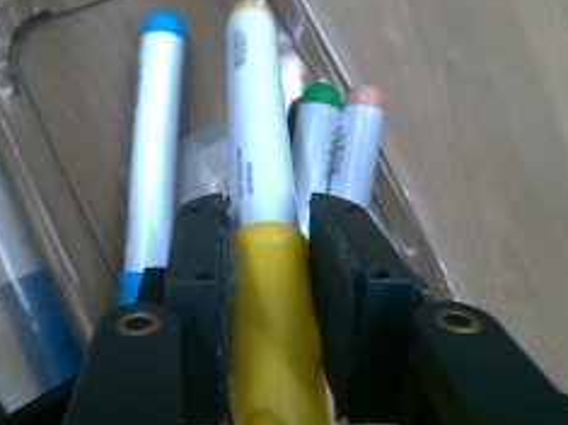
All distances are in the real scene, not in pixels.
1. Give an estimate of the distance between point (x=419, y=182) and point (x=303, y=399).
14.3 centimetres.
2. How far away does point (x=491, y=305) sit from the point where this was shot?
21.5 centimetres.
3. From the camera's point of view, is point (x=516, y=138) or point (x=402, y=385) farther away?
Point (x=516, y=138).
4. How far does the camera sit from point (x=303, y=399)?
8.5 centimetres.
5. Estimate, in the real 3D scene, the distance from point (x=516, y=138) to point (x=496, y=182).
2.1 centimetres.
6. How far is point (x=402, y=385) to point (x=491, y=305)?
15.2 centimetres.
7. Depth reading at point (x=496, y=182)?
22.2 centimetres.
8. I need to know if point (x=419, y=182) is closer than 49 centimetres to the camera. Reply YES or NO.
YES.
